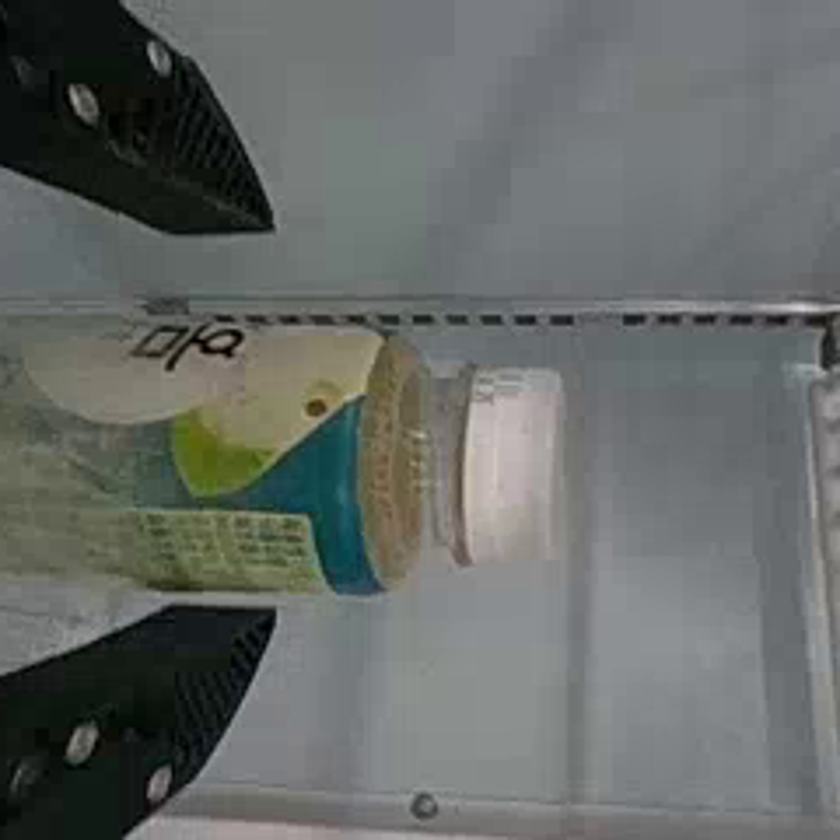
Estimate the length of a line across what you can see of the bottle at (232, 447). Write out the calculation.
Real span ~ 5.0 cm
Endpoints: (229, 591), (235, 328)
Span in pixels = sqrt((235 - 229)**2 + (591 - 328)**2) = 263 px
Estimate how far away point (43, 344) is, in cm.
14.2
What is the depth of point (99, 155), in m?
0.13
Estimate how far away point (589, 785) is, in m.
0.28
